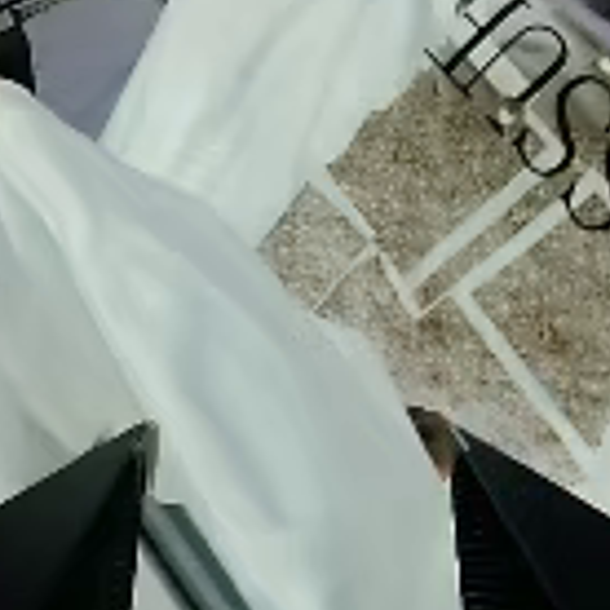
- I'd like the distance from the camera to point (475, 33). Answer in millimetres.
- 532 mm
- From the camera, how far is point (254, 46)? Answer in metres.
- 0.623 m
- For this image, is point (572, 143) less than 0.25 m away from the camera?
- No
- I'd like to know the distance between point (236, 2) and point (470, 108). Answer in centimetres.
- 18.4 cm
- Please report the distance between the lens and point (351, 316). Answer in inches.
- 21.3 in
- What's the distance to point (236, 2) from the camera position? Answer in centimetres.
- 63.8 cm
